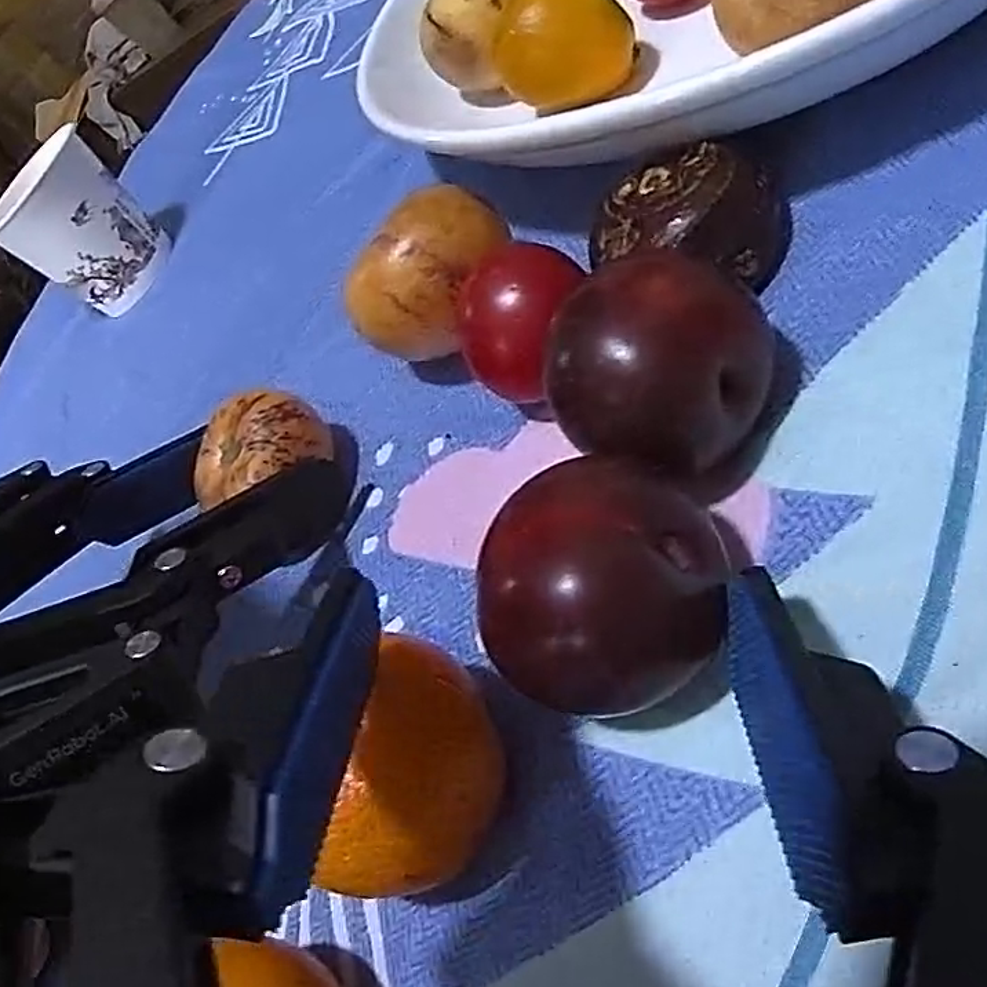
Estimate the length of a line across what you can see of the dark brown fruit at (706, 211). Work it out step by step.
Real size ≈ 3.9 cm
Edges: (605, 197), (789, 223)
Apparent size = √((789 − 605)² + (223 − 197)²) = 186 px
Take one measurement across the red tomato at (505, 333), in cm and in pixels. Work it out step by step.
Real size ≈ 3.1 cm
Edges: (487, 386), (537, 245)
Apparent size = √((537 − 487)² + (386 − 245)²) = 150 px
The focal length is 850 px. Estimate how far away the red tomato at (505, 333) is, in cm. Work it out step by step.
Distance = focal length × real size ÷ apparent size = 850 × 3.1 ÷ 150 = 17.6 cm
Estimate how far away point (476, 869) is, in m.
0.13
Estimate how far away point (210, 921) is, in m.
0.06
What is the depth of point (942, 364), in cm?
13.7
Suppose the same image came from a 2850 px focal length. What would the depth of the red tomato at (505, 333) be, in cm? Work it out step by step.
Distance = focal length × real size ÷ apparent size = 2850 × 3.1 ÷ 150 = 58.9 cm
